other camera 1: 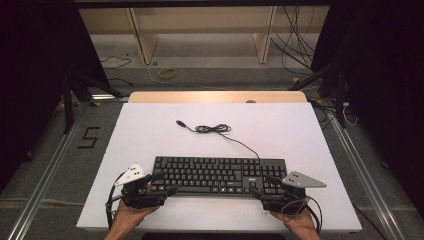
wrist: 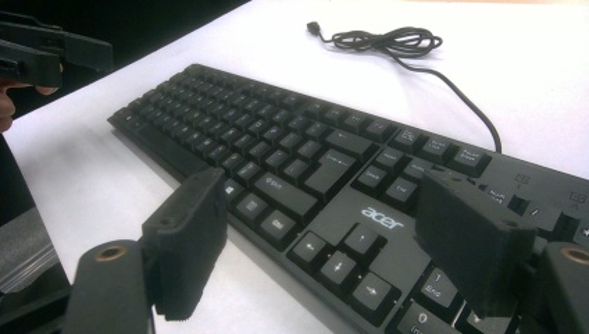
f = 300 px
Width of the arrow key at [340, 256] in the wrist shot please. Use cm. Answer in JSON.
{"answer_cm": 1.7}

